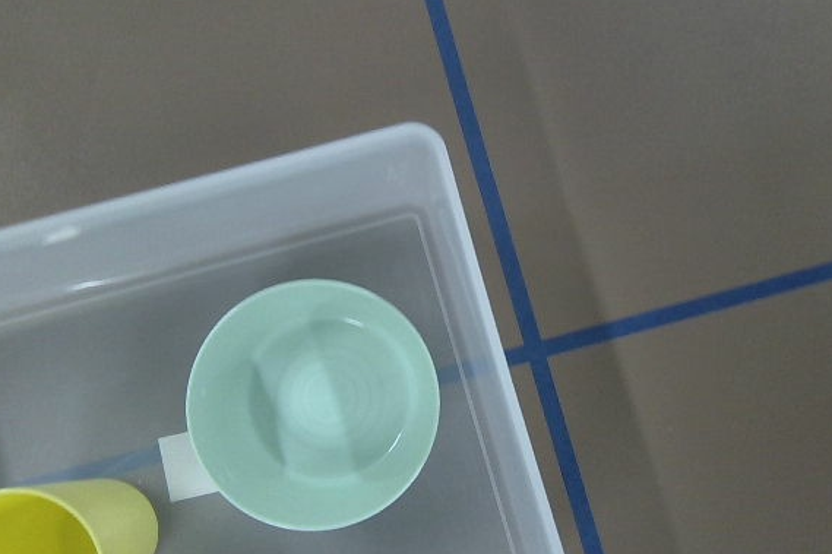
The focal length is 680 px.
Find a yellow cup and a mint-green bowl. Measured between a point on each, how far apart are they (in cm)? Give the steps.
Yellow cup: pixel (67, 544), depth: about 34.6 cm
Mint-green bowl: pixel (315, 395), depth: about 36.4 cm
Offset across the image: about 14.3 cm
Depth offset = 36.4 - 34.6 = 1.8 cm
Distance = sqrt(offset across the image^2 + depth offset^2) = sqrt(14.3^2 + 1.8^2) = 14.4 cm
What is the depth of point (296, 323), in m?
0.364
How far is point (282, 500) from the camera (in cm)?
33.2
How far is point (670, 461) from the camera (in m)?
0.368
